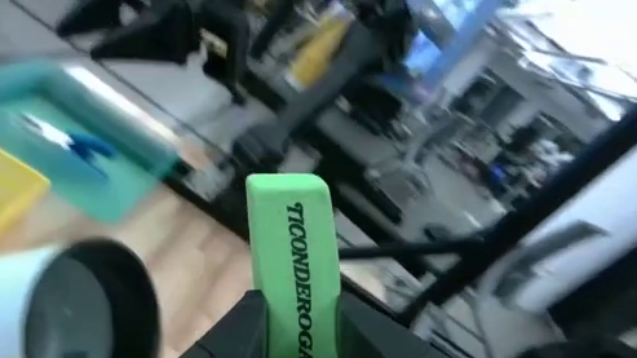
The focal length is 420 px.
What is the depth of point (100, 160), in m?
0.628
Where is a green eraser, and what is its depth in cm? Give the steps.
Position in the image: (292, 284)
Edge pixels: (257, 288), (340, 281)
Size in pixels = √((340 − 257)² + (288 − 281)²) = 83 px
True size ≈ 2.1 cm
Distance = focal length × true size ÷ size in pixels = 420 × 2.1 ÷ 83 = 10.6 cm
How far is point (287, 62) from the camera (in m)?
1.067
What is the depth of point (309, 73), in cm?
101.6
